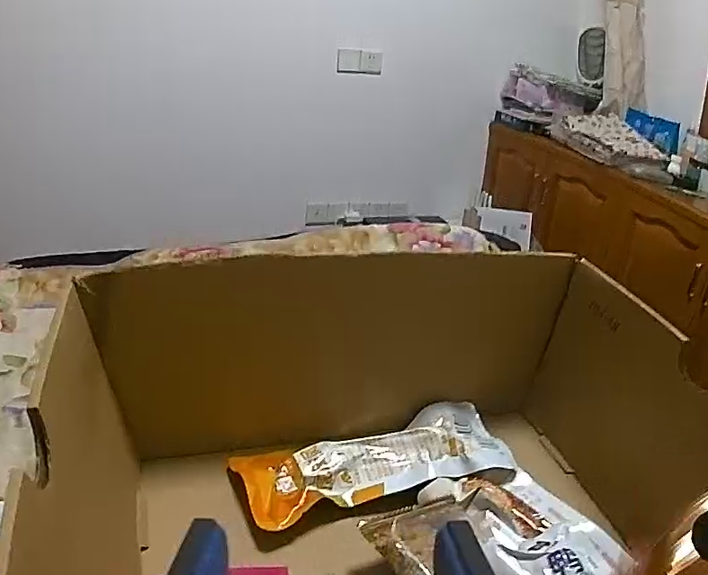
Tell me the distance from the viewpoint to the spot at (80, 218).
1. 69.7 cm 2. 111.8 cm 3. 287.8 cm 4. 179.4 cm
4.

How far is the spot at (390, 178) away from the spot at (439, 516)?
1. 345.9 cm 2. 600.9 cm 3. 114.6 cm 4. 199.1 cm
4.

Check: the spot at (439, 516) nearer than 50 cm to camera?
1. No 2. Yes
2.

